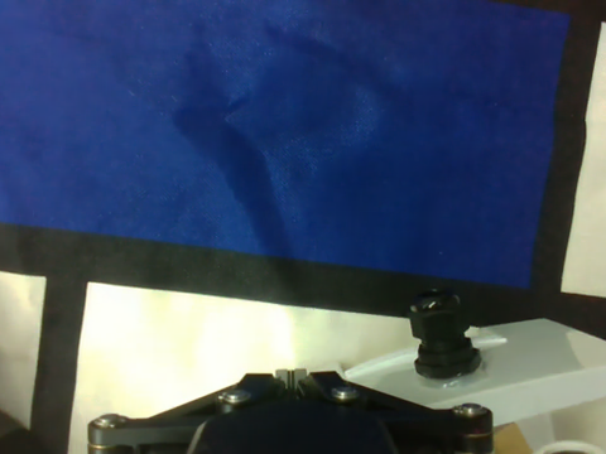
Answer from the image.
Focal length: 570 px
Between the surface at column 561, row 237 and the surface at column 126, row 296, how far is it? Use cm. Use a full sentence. The 3D distance between the surface at column 126, row 296 and the surface at column 561, row 237 comes to 24.8 cm.
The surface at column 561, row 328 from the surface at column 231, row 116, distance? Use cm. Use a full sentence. A string stretched from the surface at column 561, row 328 to the surface at column 231, row 116 would measure 20.8 cm.
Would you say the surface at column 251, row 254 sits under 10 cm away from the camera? Nope.
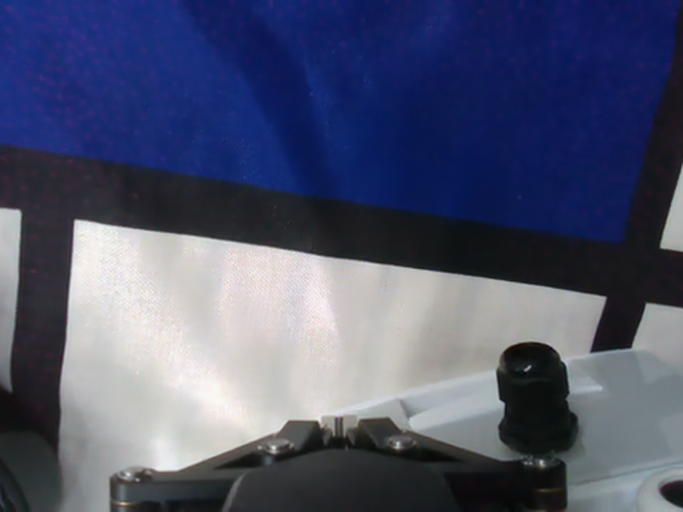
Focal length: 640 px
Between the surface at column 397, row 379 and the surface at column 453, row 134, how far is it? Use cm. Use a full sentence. The 3D distance between the surface at column 453, row 134 and the surface at column 397, row 379 comes to 11.8 cm.
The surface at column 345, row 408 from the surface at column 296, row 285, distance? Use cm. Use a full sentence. A string stretched from the surface at column 345, row 408 to the surface at column 296, row 285 would measure 6.5 cm.
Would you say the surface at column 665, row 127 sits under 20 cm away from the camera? Nope.
